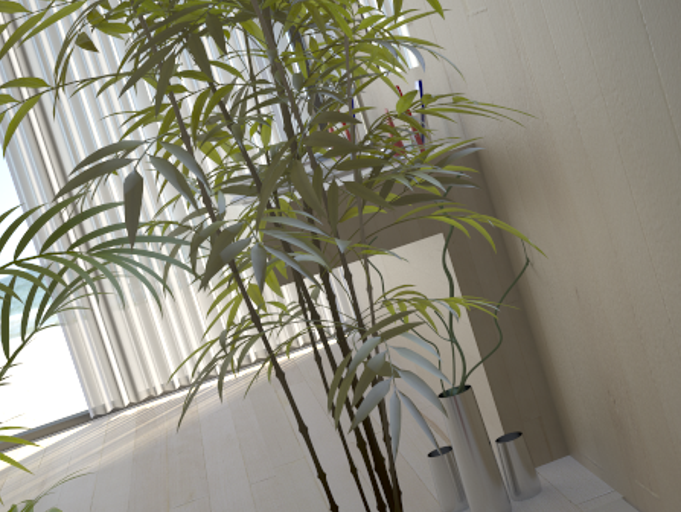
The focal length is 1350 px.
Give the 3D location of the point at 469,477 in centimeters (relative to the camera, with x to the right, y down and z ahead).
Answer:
(28, 47, 292)

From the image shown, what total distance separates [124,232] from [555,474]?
279 cm

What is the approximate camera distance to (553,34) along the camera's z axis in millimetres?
2242

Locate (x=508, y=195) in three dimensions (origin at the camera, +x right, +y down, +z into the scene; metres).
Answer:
(0.37, -0.13, 2.95)

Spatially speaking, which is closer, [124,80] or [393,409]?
[393,409]

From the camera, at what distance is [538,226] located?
9.10 ft

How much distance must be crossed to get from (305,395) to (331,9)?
3136 mm

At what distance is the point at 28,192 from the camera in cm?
543

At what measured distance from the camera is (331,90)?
1845 millimetres

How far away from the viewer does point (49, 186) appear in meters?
5.43

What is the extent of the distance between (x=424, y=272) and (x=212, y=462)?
3.66ft

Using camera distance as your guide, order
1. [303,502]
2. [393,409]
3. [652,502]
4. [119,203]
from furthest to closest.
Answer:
[303,502]
[652,502]
[119,203]
[393,409]

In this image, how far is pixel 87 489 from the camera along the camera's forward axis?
4.48 m

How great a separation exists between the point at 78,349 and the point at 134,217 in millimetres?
3996

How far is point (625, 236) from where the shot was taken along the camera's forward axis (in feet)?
7.29

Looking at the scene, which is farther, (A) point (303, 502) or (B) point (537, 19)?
(A) point (303, 502)

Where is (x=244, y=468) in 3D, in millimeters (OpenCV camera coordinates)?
(-276, 622, 4085)

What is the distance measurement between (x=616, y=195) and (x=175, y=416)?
323cm

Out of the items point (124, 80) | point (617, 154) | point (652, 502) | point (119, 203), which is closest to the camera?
point (119, 203)

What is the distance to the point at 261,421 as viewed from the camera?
15.2ft

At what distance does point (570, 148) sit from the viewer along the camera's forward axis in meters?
2.37

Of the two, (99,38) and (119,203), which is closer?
(119,203)

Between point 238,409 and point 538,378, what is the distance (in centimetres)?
197
